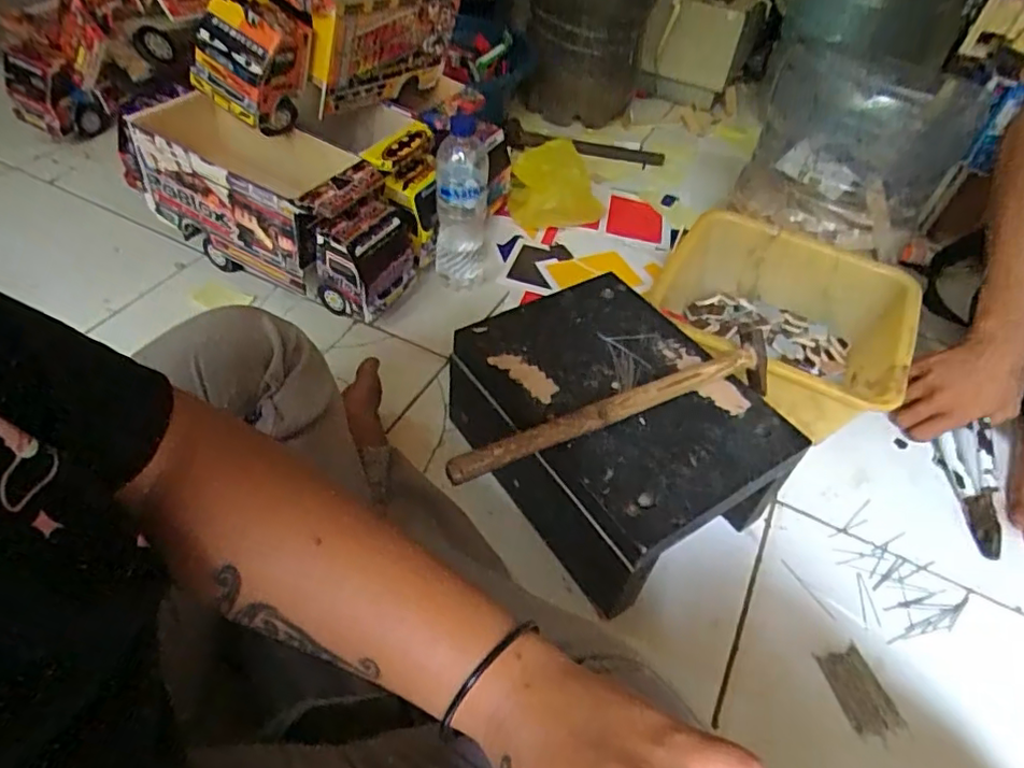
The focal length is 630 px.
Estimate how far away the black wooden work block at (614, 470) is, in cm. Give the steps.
Opposite edges: (557, 291), (741, 529)
Actual size parallel to the image plane ~ 30.1 cm
Size in pixels = sqrt((741 - 557)**2 + (529 - 291)**2) = 301 px
Depth = focal length * actual size / size in pixels = 630 * 30.1 / 301 = 63.0 cm
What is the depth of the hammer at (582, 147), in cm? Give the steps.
Opposite edges: (501, 127), (662, 165)
Actual size parallel to the image plane ~ 30.4 cm
Size in pixels = sqrt((662 - 501)**2 + (165 - 127)**2) = 165 px
Depth = focal length * actual size / size in pixels = 630 * 30.4 / 165 = 116.1 cm
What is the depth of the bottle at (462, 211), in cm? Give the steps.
Opposite edges: (463, 113), (461, 287)
Actual size parallel to the image plane ~ 22.5 cm
Size in pixels = sqrt((463 - 461)**2 + (287 - 113)**2) = 174 px
Depth = focal length * actual size / size in pixels = 630 * 22.5 / 174 = 81.5 cm
